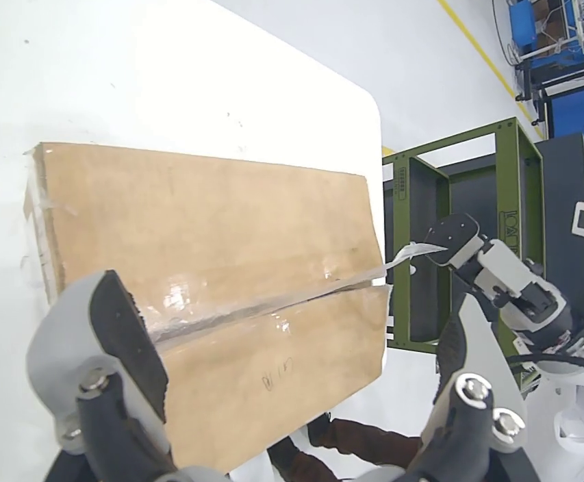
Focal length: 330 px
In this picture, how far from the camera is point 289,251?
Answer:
11.3 inches.
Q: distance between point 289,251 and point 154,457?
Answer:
9.0 inches.
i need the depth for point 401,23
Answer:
84.7 inches.
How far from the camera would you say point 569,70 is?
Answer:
155.4 inches.
